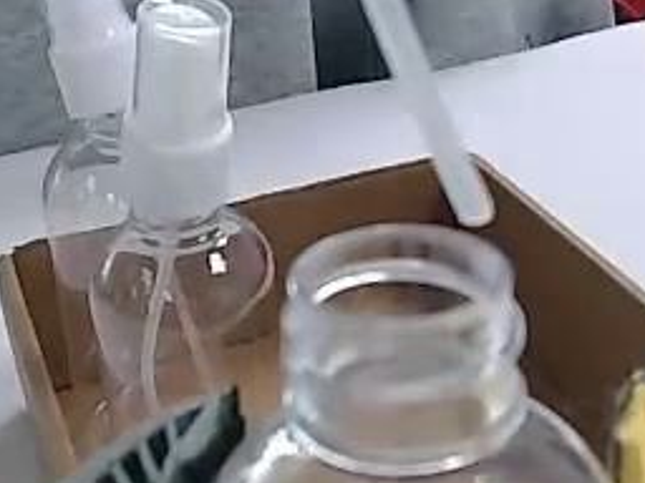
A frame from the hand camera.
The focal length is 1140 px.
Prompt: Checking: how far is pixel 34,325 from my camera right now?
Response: 14.1in

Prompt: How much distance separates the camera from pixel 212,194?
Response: 10.6in

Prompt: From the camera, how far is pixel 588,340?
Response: 13.3in

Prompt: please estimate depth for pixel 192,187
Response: 10.4in

